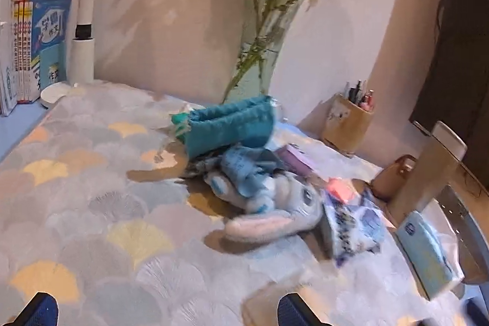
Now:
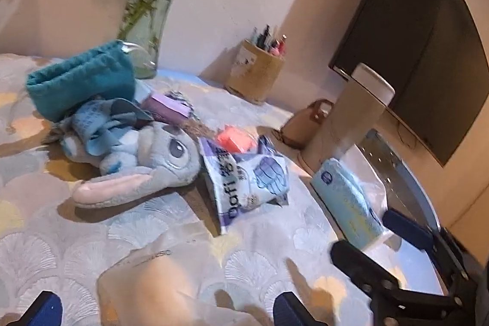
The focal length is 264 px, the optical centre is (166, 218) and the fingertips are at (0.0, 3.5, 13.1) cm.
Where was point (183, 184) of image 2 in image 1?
[309, 229]
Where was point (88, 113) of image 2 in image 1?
[237, 157]
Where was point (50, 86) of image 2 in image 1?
[213, 126]
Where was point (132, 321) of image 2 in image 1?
out of view
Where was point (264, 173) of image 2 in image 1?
[367, 223]
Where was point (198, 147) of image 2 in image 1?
[320, 197]
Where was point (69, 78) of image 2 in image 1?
[228, 122]
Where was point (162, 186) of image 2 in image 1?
[296, 229]
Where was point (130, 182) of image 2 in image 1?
[277, 223]
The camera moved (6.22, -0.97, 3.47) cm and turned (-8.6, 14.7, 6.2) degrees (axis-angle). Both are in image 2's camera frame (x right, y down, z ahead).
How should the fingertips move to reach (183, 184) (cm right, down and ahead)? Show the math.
In image 1: (309, 229)
Lens distortion: too large to triangulate
Depth ≈ 23.6 cm
Right of the camera = (x − centre x) × depth / focal length = (183 − 166) × 23.6 / 264 = 1.5 cm
Down from the camera = (y − centre y) × depth / focal length = (184 − 218) × 23.6 / 264 = -3.0 cm
From the fingertips = (right, down, depth) − fingertips = (1.5, -3.0, 23.6) − (0.0, 3.5, 13.1) = (1.5, -6.5, 10.5) cm
If I closed now, would that point be between the fingertips? no
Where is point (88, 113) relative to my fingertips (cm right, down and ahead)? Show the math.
In image 1: (237, 157)
Lens distortion: too large to triangulate
Depth ≈ 20.0 cm
Right of the camera ≈ -6.4 cm
Down from the camera ≈ -8.7 cm
From the fingertips = (right, down, depth) − fingertips = (-6.4, -8.7, 20.0) − (0.0, 3.5, 13.1) = (-6.4, -12.2, 6.9) cm
If I closed now, would that point be between the fingertips? no
